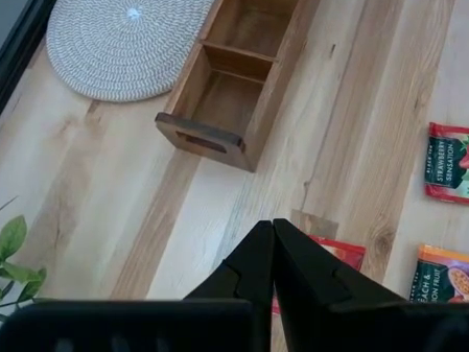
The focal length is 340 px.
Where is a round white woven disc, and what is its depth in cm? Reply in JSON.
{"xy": [123, 28], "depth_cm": 35.1}
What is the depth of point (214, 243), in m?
0.287
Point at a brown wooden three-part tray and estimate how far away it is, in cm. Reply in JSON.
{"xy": [273, 16], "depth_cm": 32.8}
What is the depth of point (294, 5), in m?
0.306
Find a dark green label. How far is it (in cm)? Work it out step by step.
Pixel: (446, 149)
Endpoints: (443, 185), (449, 138)
Size in the image = √((449 − 443)² + (185 − 138)²) = 47 px
Actual size ≈ 4.1 cm
Distance = focal length × actual size ÷ size in the image = 340 × 4.1 ÷ 47 = 29.7 cm
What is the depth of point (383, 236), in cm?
27.0
